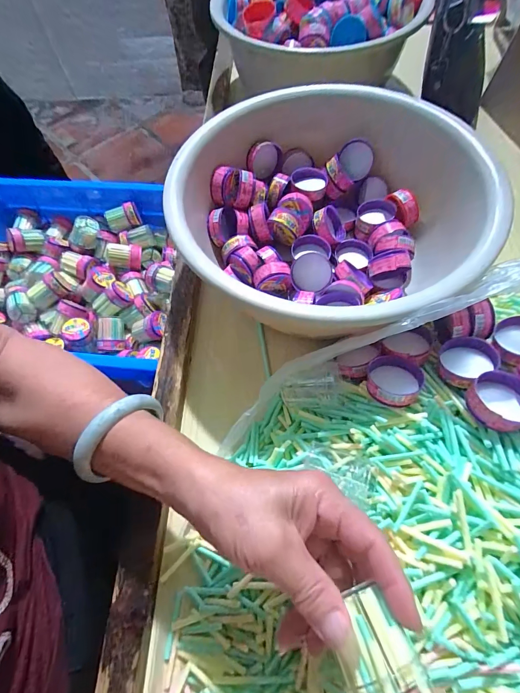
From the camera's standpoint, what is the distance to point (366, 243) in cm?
39.8

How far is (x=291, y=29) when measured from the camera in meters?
0.454

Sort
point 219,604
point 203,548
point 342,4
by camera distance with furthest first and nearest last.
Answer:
1. point 342,4
2. point 203,548
3. point 219,604

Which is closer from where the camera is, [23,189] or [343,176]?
[343,176]

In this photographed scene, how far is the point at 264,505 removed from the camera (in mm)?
181

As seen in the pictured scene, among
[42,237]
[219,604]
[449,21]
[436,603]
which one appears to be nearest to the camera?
[436,603]

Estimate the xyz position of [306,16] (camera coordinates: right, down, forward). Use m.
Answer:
(0.059, -0.413, 0.433)

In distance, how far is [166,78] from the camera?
1871 millimetres

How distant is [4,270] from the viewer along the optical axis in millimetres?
616

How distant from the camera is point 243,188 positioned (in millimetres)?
382

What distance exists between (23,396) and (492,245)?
37.4cm

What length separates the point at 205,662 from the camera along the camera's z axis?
240 millimetres

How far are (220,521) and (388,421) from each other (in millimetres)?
159

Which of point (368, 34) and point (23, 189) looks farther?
point (23, 189)

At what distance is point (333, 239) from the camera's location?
1.287ft

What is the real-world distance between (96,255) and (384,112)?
51.1cm

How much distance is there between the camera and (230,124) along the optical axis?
0.376m

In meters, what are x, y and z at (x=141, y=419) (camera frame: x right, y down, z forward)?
(-0.082, 0.051, 0.231)

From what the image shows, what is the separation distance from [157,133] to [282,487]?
1.982 meters

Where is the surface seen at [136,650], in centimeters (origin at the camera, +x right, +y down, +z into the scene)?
(-8.9, 21.8, 23.8)

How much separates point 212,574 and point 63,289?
481 millimetres

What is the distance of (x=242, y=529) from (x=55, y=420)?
15.5 centimetres

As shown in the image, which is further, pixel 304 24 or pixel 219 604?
pixel 304 24
